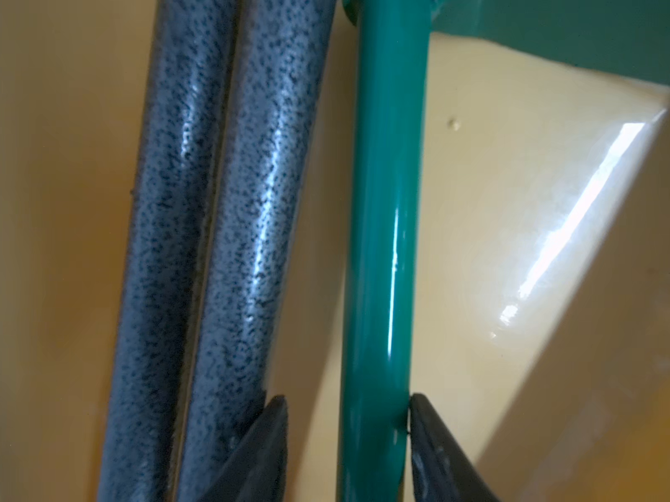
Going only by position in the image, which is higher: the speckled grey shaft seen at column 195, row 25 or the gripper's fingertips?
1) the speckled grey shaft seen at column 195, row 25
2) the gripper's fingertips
1

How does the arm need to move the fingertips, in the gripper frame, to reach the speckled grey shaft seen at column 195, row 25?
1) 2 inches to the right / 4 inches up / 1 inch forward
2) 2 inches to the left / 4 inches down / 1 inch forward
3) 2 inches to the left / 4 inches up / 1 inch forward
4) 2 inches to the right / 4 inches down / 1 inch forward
3

